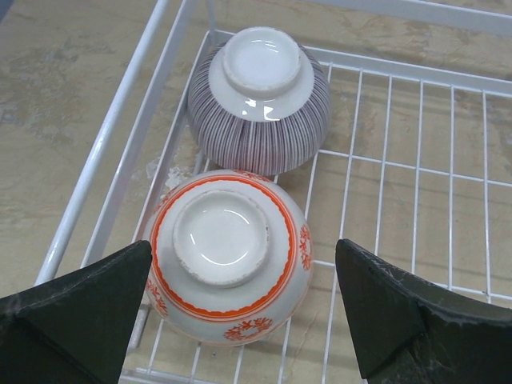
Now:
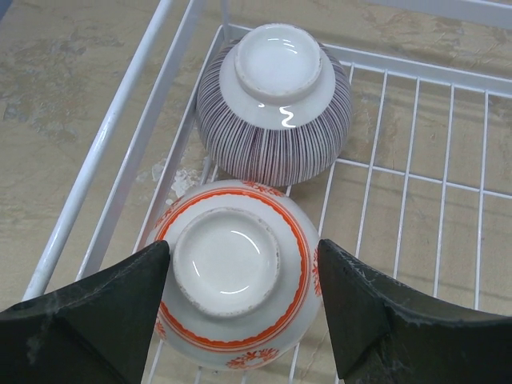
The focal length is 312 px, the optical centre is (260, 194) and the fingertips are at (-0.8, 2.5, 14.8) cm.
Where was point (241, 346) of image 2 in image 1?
[237, 316]
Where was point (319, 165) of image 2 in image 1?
[303, 155]
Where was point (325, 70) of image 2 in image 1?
[304, 67]
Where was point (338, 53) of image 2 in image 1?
[316, 53]
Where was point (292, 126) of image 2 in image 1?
[276, 119]
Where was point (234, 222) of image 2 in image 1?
[227, 202]
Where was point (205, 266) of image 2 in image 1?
[202, 240]
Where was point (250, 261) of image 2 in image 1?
[242, 235]
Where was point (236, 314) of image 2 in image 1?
[231, 283]
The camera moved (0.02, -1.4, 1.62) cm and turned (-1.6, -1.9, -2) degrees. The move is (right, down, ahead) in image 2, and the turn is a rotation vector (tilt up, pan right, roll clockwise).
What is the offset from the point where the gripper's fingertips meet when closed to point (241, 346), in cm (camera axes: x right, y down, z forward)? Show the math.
Match in image 1: (237, 316)
Lens distortion: small
With the camera's turn undone = (237, 316) rotated by (1.6, 1.9, 2) degrees = (244, 305)
Parallax in y = 305 - 346 = -41 px
Pixels from centre = 305 - 194 = 111 px
Depth = (focal length · move down - pixels from centre · move ahead) / parallax = (312 · (-1.4) - 111 · 1.62) / (-41) = (-436.8 - 179.82) / (-41) = -616.62 / (-41) = 15.0 cm
Right of the camera = (x - centre x) · depth / focal length = (241 - 260) · 15.0 / 312 = -0.9 cm
Down from the camera = (y - centre y) · depth / focal length = (346 - 194) · 15.0 / 312 = 7.3 cm
From the fingertips = (right, down, depth) - fingertips = (-0.9, 7.3, 15.0) - (-0.8, 2.5, 14.8) = (-0.1, 4.8, 0.2) cm
Would the fingertips close on that exact spot? no
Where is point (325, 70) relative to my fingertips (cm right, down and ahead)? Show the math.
Match in image 1: (304, 67)
Lens distortion: small, but the point shifts too little to triangulate reliably
Estimated depth ≈ 18.1 cm
Right of the camera = (x - centre x) · depth / focal length = (325 - 260) · 18.1 / 312 = 3.8 cm
Down from the camera = (y - centre y) · depth / focal length = (70 - 194) · 18.1 / 312 = -7.2 cm
From the fingertips = (right, down, depth) - fingertips = (3.8, -7.2, 18.1) - (-0.8, 2.5, 14.8) = (4.6, -9.7, 3.3) cm
Would the fingertips close on that exact spot? no
